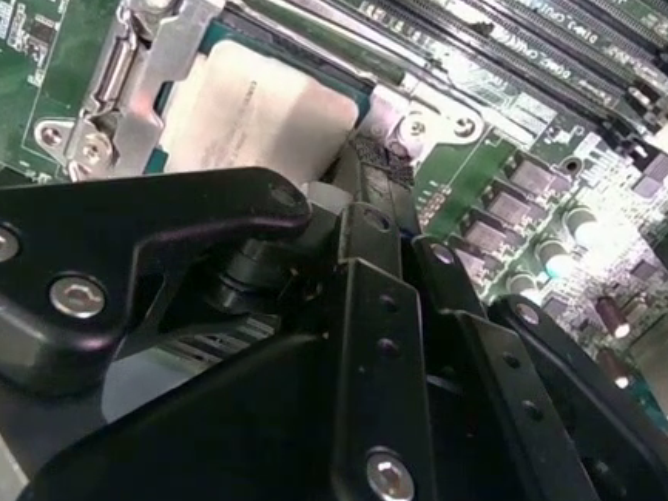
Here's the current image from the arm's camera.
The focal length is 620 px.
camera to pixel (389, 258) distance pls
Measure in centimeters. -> Approx. 11.2 cm
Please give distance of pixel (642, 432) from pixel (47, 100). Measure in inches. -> Approx. 6.0 in
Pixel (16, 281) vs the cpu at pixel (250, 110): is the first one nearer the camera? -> Yes
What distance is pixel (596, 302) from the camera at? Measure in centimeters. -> Approx. 19.0 cm
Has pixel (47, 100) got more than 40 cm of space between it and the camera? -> No
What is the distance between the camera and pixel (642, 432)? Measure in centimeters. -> Approx. 9.9 cm
